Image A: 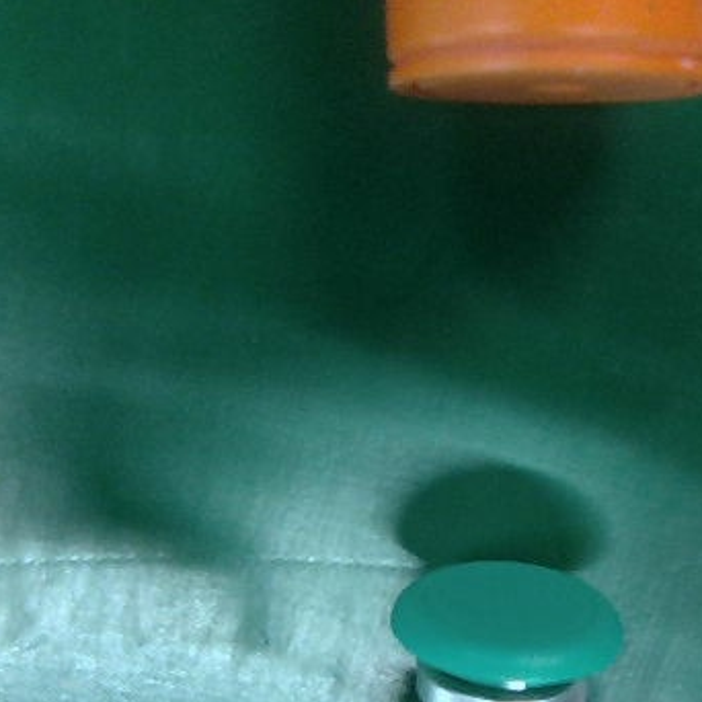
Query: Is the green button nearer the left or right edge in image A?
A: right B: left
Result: A
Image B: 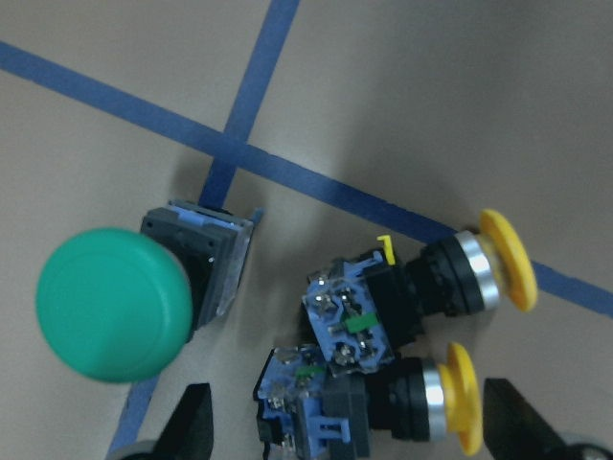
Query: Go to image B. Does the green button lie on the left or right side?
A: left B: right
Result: A
